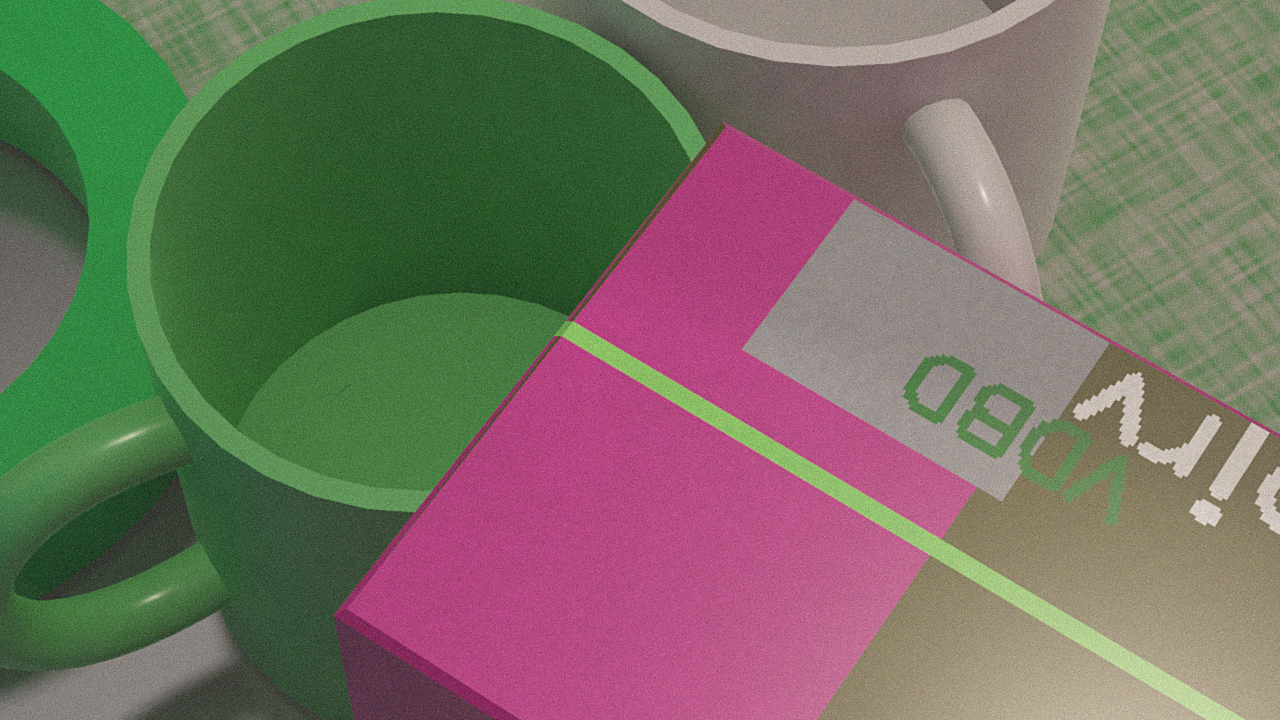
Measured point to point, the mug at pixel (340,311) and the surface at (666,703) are 24.0 centimeters apart.
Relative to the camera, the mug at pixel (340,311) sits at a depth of 45.5 centimeters.
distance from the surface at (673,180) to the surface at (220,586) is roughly 8.8 centimeters
